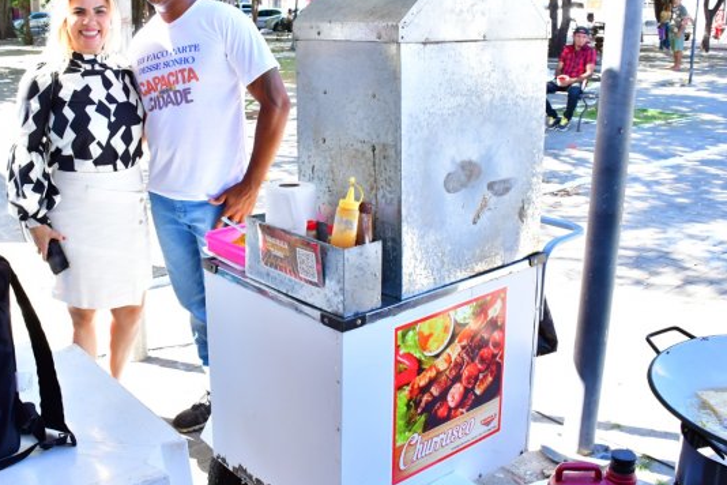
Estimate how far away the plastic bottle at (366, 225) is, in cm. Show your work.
Edge pixels: (367, 202), (365, 244)
Real size ≈ 11.7 cm
Size in pixels = sqrt((367 - 365)^2 + (244 - 202)^2) = 42 px
Focal length ≈ 820 px
Distance from the camera = focal length * real size / size in pixels = 820 * 11.7 / 42 = 228.4 cm
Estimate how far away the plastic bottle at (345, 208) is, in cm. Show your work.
Edge pixels: (355, 178), (340, 248)
Real size ≈ 18.9 cm
Size in pixels = sqrt((355 - 340)^2 + (248 - 178)^2) = 72 px
Distance from the camera = focal length * real size / size in pixels = 820 * 18.9 / 72 = 215.2 cm
